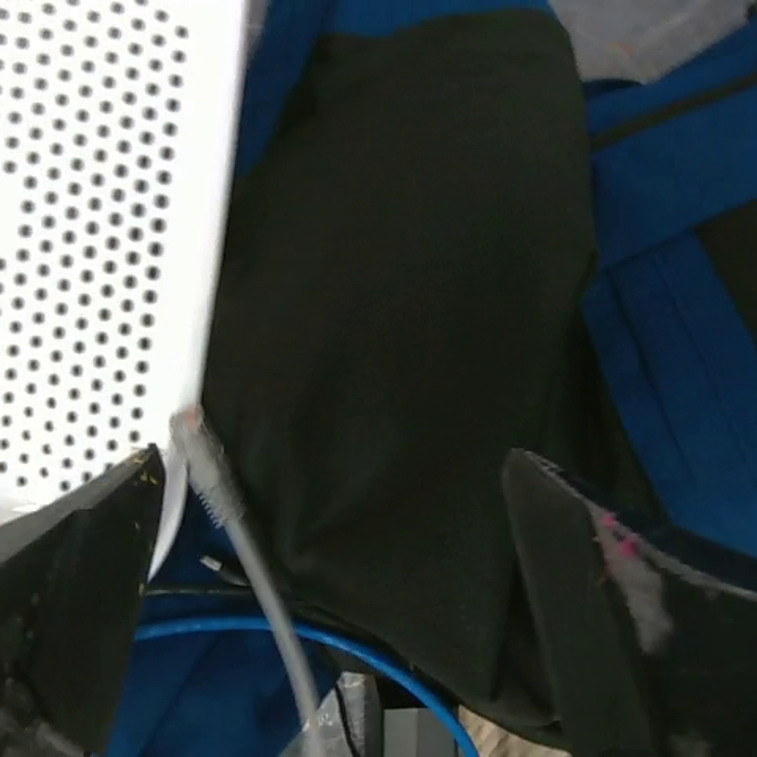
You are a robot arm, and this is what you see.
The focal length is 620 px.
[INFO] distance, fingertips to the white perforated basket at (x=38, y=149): 25cm
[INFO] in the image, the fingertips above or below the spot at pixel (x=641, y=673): above
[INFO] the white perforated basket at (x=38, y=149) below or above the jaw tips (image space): above
